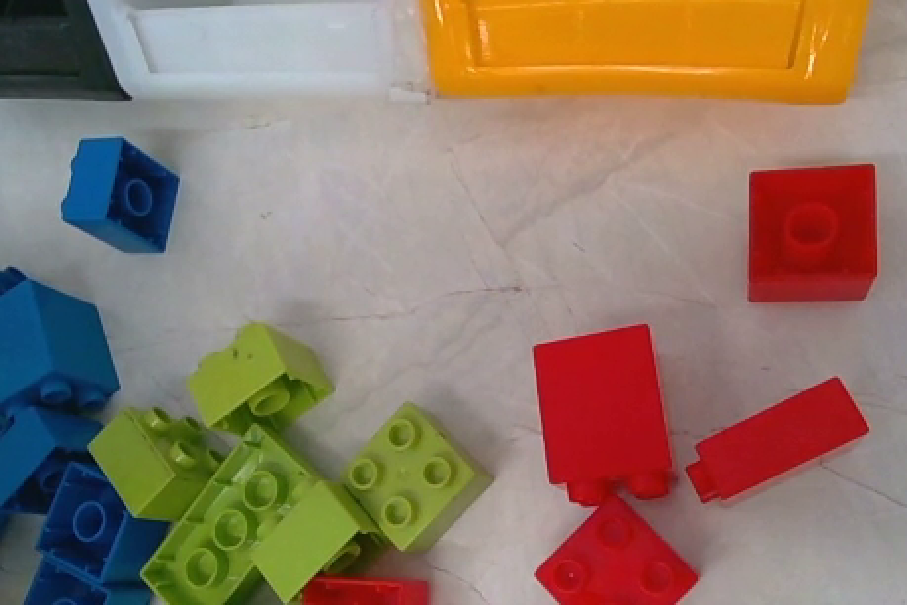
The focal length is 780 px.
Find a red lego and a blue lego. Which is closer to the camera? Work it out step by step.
Red lego: at (605, 430), depth ≈ 20.1 cm
Blue lego: at (123, 192), depth ≈ 27.6 cm
Compare the depths: 20.1 < 27.6
Closer to the camera: red lego
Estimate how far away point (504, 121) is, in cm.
26.3
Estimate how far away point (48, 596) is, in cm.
25.5
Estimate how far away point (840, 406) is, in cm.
18.6
